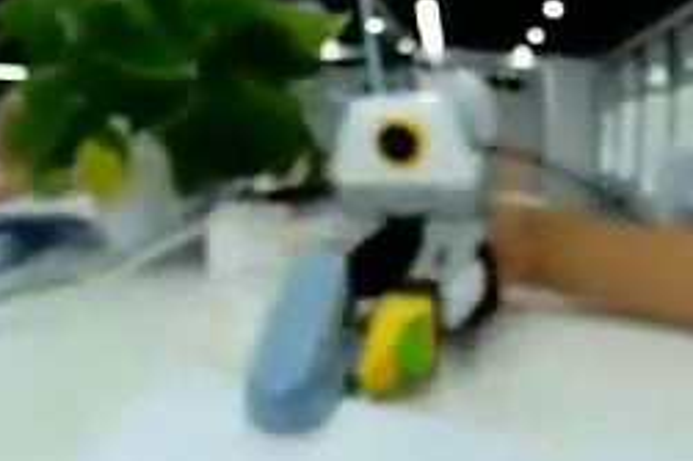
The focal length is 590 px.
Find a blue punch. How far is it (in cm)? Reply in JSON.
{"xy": [302, 368], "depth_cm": 19.2}
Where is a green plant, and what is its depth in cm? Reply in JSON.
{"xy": [197, 64], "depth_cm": 37.3}
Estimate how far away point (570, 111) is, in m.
5.751
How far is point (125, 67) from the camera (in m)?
0.358
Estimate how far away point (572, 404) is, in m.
0.228
